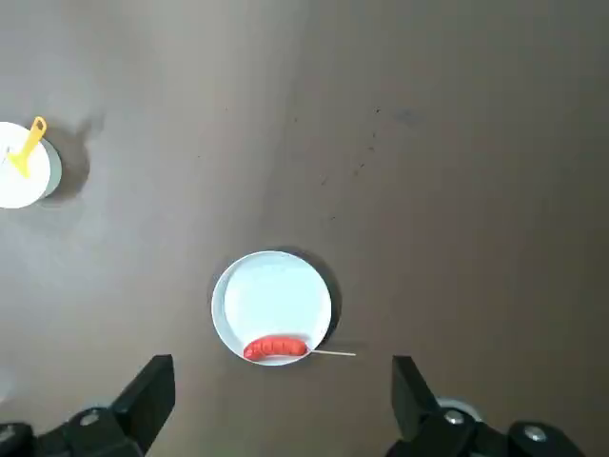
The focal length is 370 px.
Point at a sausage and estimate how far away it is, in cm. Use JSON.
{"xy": [265, 347], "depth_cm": 56.4}
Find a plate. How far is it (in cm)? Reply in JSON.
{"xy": [271, 292], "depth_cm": 57.6}
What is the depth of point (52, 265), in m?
0.58
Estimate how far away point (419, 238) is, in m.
0.56
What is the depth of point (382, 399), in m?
0.60
